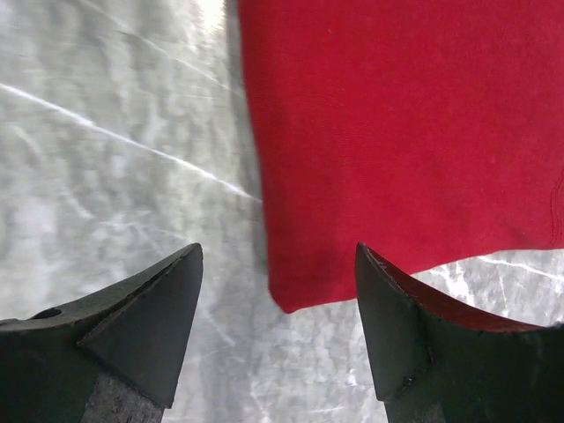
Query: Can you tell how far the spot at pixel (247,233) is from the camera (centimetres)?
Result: Estimated at 18.0 centimetres.
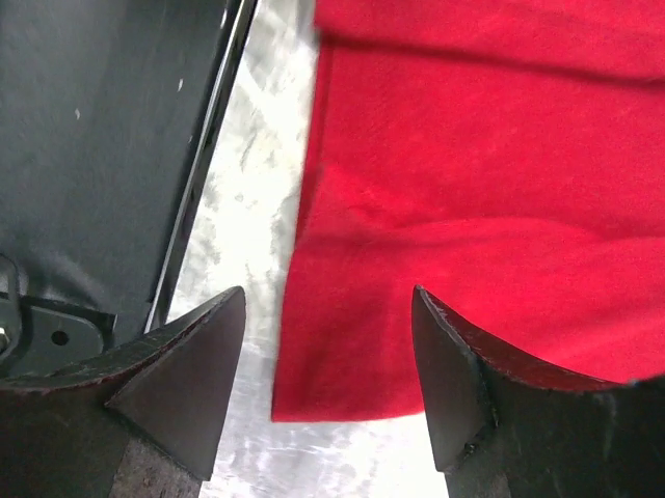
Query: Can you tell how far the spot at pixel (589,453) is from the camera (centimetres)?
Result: Estimated at 4.8 centimetres.
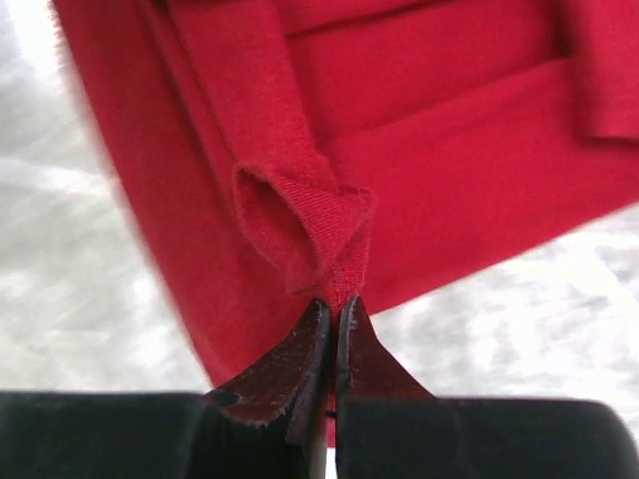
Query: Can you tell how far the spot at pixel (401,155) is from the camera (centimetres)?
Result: Estimated at 23.9 centimetres.
